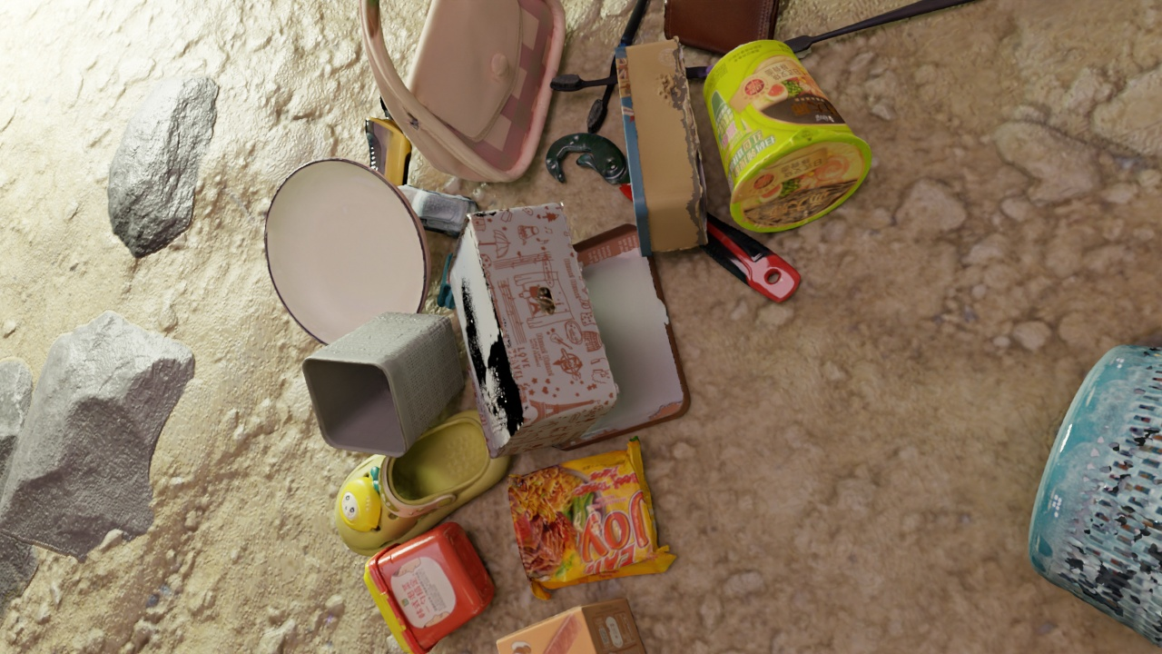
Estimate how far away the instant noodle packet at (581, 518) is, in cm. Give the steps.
Edge pixels: (516, 541), (652, 500)
Physical size ≈ 11.7 cm
Size in pixels = √((652 - 516)² + (541 - 500)²) = 142 px
Focal length ≈ 830 px
Distance from the camera = focal length · physical size / size in pixels = 830 · 11.7 / 142 = 68.4 cm
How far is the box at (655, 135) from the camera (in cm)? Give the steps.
Edge pixels: (648, 43), (677, 250)
Physical size ≈ 17.3 cm
Size in pixels = √((677 - 648)² + (250 - 43)²) = 209 px
Distance from the camera = focal length · physical size / size in pixels = 830 · 17.3 / 209 = 68.7 cm
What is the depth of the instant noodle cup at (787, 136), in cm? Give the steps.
Edge pixels: (712, 67), (829, 213)
Physical size ≈ 14.9 cm
Size in pixels = √((829 - 712)² + (213 - 67)²) = 187 px
Distance from the camera = focal length · physical size / size in pixels = 830 · 14.9 / 187 = 66.1 cm
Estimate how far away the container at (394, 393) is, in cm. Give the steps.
Edge pixels: (305, 378), (465, 378)
Physical size ≈ 14.3 cm
Size in pixels = 465 - 305 = 160 px
Distance from the camera = focal length · physical size / size in pixels = 830 · 14.3 / 160 = 74.2 cm
